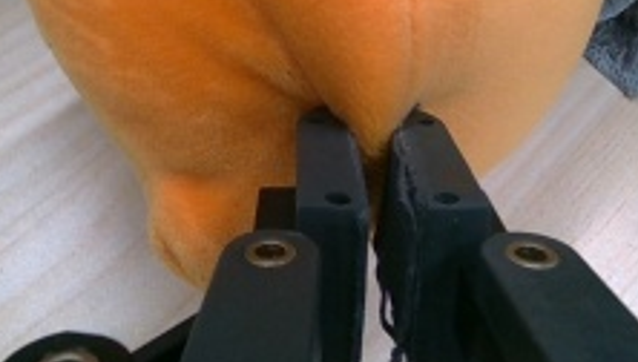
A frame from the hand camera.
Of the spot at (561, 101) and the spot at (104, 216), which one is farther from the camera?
the spot at (561, 101)
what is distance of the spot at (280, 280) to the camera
2.6 inches
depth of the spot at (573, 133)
7.4 inches
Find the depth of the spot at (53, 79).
6.7 inches
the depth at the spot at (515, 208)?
6.8 inches
